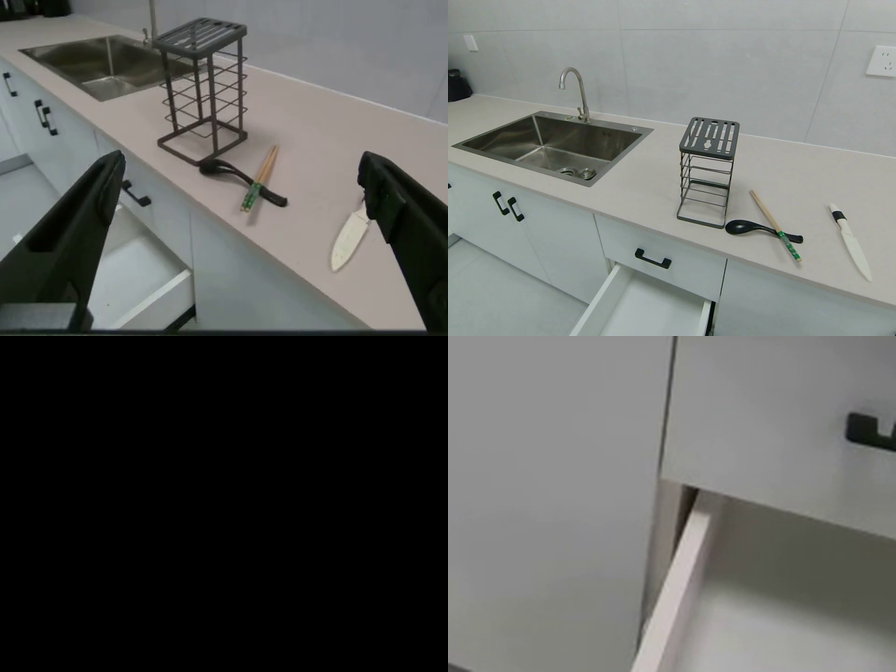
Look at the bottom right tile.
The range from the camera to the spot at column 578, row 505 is 0.699 m.
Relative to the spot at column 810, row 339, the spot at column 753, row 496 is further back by 0.107 m.
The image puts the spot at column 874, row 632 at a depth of 0.785 m.
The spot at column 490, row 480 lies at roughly 0.704 m from the camera.
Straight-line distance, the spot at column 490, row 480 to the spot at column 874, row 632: 0.413 m.
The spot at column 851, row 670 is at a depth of 0.751 m.
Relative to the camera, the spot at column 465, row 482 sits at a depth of 0.716 m.
